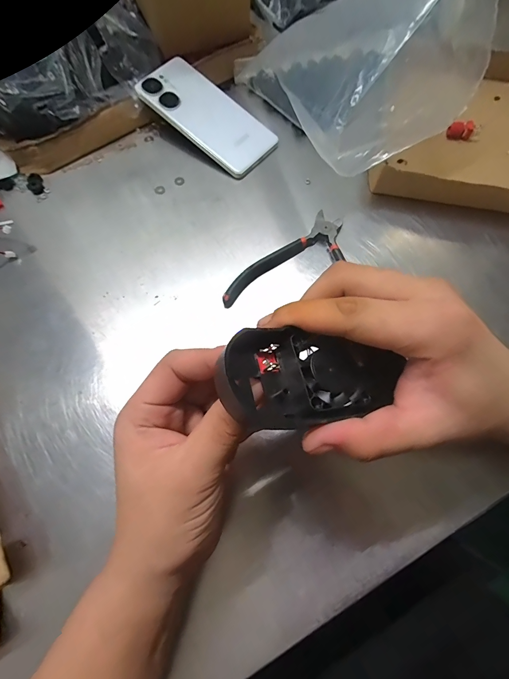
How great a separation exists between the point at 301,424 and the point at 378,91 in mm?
360

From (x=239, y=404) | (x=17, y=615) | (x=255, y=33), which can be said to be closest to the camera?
(x=239, y=404)

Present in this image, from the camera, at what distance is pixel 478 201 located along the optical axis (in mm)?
322

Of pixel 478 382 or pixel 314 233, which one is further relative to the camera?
pixel 314 233

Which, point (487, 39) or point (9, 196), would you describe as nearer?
point (487, 39)

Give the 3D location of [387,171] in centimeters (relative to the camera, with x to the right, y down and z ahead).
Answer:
(13.2, -16.6, 32.1)

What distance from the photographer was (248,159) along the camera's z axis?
0.366 metres

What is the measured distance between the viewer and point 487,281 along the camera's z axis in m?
0.305

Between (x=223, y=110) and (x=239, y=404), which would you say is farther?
(x=223, y=110)

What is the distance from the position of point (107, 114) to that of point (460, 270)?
41.3 cm

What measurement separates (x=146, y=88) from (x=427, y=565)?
2.167 ft

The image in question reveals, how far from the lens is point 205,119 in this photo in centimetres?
36.8

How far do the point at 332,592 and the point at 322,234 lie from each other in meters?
0.297

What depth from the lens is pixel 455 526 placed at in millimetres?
233

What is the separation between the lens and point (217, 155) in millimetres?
361

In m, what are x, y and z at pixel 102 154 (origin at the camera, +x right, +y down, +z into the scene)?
(-0.182, -0.221, 0.389)

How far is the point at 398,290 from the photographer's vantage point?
0.163 m

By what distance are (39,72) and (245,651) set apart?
592 millimetres

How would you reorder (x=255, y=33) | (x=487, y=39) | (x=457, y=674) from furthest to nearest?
(x=255, y=33)
(x=457, y=674)
(x=487, y=39)

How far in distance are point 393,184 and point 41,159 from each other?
0.384 metres

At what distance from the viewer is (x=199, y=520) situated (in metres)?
0.157

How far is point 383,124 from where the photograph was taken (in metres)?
0.332

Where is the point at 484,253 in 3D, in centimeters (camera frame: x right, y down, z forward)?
(22.2, -8.3, 31.4)
